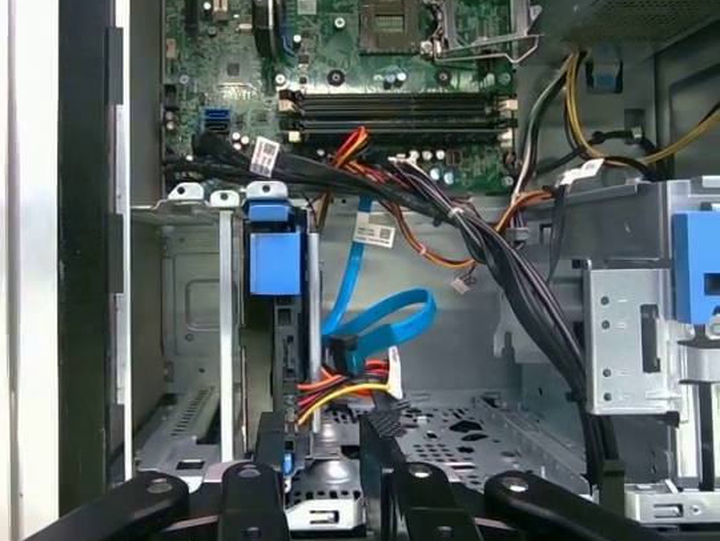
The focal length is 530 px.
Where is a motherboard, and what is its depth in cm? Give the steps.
Pixel: (322, 21)
Opposite edges: (165, 46), (511, 50)
Span in pixels = sqrt((511 - 165)^2 + (50 - 46)^2) = 346 px
Physical span: about 23.6 cm
Distance = focal length * physical span / span in pixels = 530 * 23.6 / 346 = 36.2 cm
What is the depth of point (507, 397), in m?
0.375
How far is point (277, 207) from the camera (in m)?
0.219
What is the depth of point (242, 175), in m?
0.303
